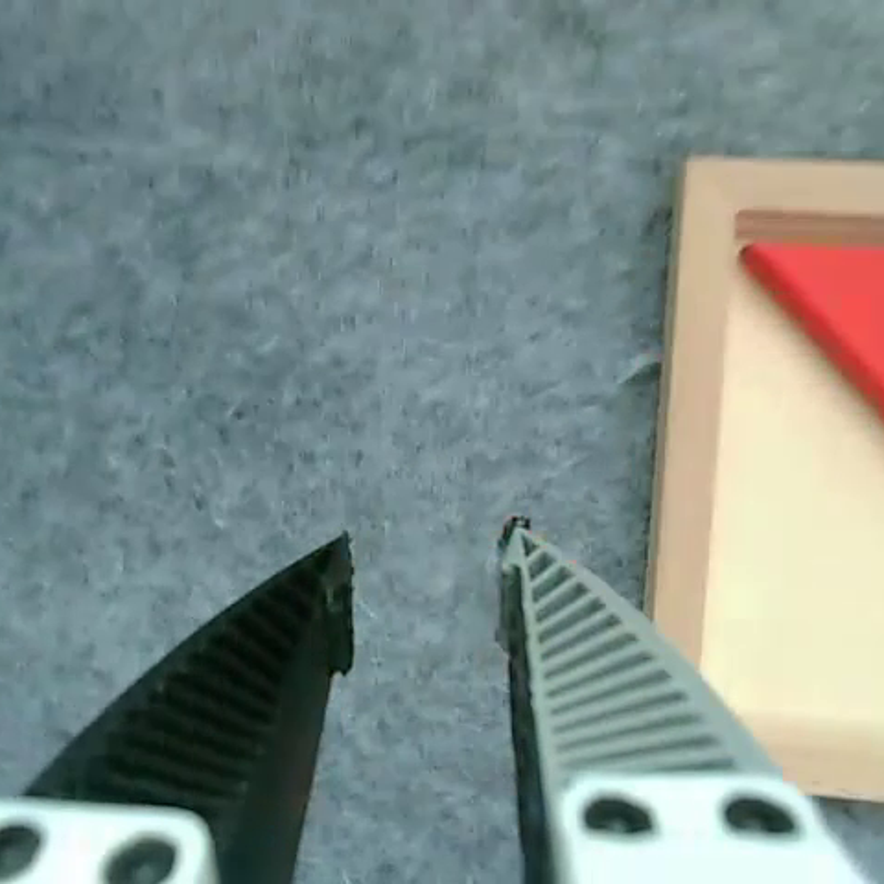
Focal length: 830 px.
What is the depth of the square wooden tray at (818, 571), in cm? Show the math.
Actual span: about 11.8 cm
Opposite edges: (817, 162), (817, 792)
Apparent span = 792 - 162 = 630 px
Distance = focal length * actual span / apparent span = 830 * 11.8 / 630 = 15.5 cm
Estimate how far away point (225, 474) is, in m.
0.175
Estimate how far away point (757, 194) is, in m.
0.155
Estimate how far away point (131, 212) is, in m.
0.174
